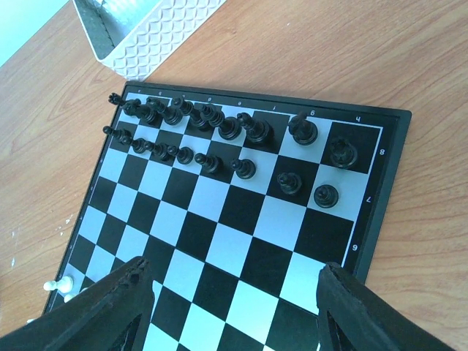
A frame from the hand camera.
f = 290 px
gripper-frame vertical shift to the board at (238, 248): Down by 2.9 inches
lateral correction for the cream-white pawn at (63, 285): Left
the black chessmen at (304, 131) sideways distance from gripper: Right by 1.7 inches
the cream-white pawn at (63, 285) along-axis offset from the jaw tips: 5.0 inches
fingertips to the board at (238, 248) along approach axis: 3.7 inches
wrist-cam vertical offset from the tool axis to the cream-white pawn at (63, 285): Down by 6.2 inches
